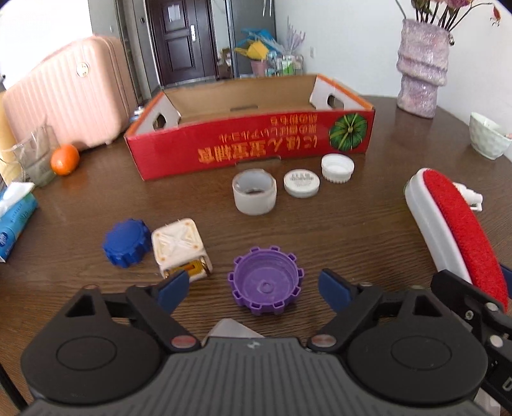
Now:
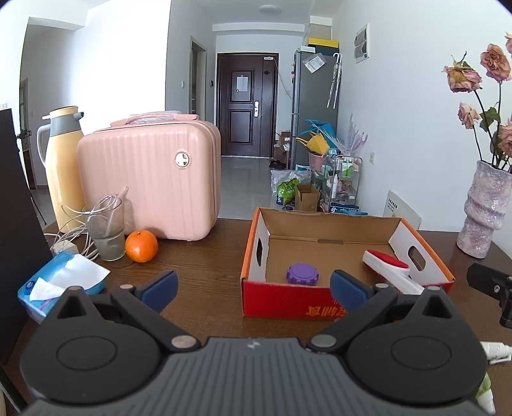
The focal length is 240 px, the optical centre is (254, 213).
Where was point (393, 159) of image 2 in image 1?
[332, 49]
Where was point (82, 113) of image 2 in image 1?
[4, 76]
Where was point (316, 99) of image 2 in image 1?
[250, 10]
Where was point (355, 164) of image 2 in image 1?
[296, 62]
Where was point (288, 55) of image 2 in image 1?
out of view
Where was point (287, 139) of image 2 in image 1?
[229, 55]
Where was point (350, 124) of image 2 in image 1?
[288, 26]
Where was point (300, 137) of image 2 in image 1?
[238, 47]
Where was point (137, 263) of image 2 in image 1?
[63, 176]
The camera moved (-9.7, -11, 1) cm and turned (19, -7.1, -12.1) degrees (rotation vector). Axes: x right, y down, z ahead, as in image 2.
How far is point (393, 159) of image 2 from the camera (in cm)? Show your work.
Same point in image 1: (332, 49)
Lens distortion: too large to triangulate
Depth ~ 134.2 cm
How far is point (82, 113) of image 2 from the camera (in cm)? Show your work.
Same point in image 1: (4, 76)
Lens distortion: too large to triangulate
Depth ~ 42.7 cm
